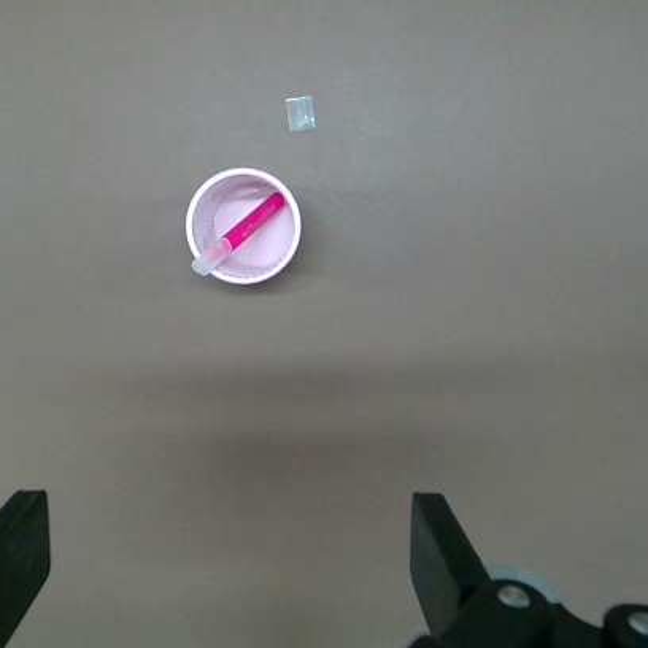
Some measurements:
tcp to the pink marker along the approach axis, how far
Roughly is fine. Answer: 33 cm.
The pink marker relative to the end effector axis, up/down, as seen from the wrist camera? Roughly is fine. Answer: Up by 6 cm.
